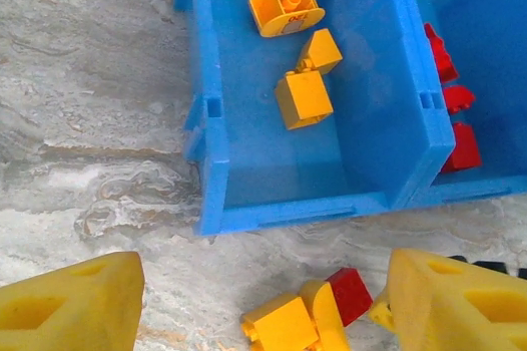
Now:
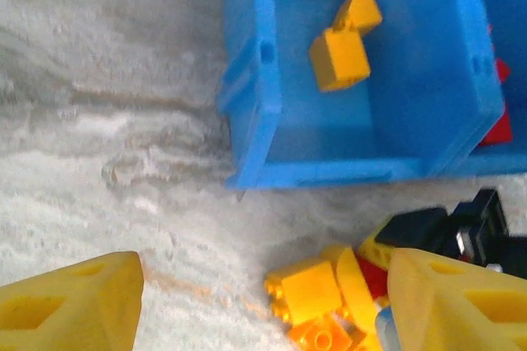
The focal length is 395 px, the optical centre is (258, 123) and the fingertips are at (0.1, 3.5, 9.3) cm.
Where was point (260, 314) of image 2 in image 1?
out of view
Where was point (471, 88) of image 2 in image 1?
[421, 124]
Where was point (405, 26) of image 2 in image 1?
[365, 62]
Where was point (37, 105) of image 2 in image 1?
[10, 164]
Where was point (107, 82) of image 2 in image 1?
[78, 137]
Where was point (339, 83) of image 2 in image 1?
[305, 121]
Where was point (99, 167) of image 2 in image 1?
[72, 221]
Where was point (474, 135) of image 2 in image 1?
[430, 168]
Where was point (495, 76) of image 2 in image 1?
[444, 111]
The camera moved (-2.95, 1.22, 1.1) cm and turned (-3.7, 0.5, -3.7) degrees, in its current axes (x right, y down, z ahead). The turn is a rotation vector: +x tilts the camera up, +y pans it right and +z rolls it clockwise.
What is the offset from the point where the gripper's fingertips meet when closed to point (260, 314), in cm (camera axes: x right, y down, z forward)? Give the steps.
Match in image 1: out of view, so can't triangulate
Depth ≈ 28.4 cm
Right of the camera = (x - centre x) · depth / focal length = (260 - 258) · 28.4 / 395 = 0.1 cm
Down from the camera = (y - centre y) · depth / focal length = (314 - 123) · 28.4 / 395 = 13.7 cm
Offset = (right, down, depth) - fingertips = (0.1, 13.7, 28.4) - (0.1, 3.5, 9.3) = (0.0, 10.2, 19.1) cm
Would the fingertips close on that exact spot? no
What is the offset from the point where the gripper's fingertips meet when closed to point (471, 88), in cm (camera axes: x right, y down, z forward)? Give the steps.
Match in image 1: (421, 124)
Lens distortion: small
Without the rotation = (421, 124) rotated by (3.7, -0.5, 3.7) degrees = (418, 109)
Disparity in x = 418 - 471 = -53 px
Pixels from centre = 418 - 258 = 160 px
Depth = (focal length · move right - pixels from centre · move ahead) / disparity = (395 · (-2.95) - 160 · 1.1) / (-53) = (-1165.25 - 176) / (-53) = -1341.25 / (-53) = 25.3 cm
Right of the camera ≈ 13.8 cm
Down from the camera ≈ -2.3 cm
Offset = (right, down, depth) - fingertips = (13.8, -2.3, 25.3) - (0.1, 3.5, 9.3) = (13.7, -5.8, 16.0) cm
Would the fingertips close on that exact spot? no
